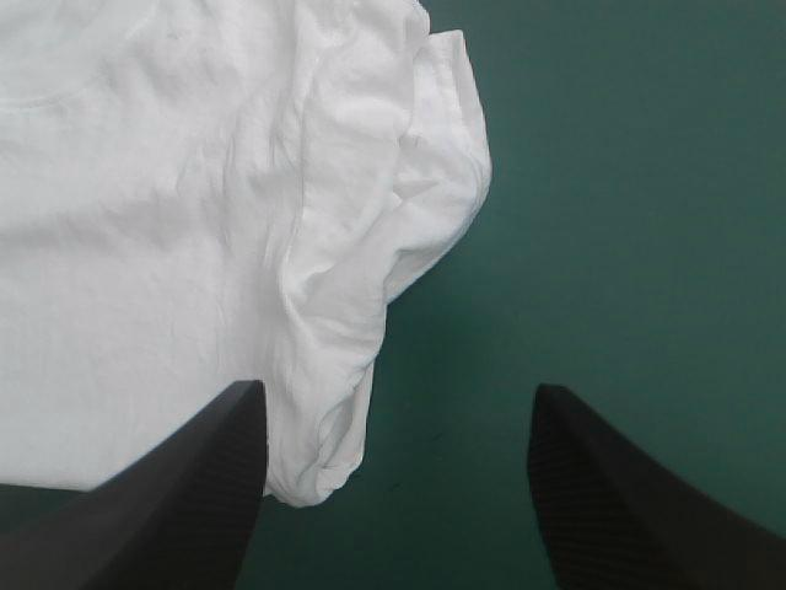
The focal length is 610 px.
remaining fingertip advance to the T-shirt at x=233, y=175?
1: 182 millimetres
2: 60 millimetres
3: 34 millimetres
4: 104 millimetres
1
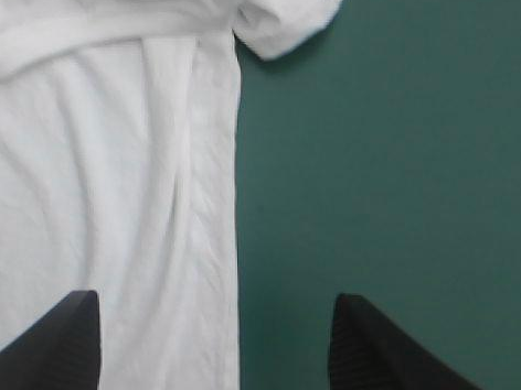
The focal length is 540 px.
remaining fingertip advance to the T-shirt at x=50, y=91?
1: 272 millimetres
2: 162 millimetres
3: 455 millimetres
1
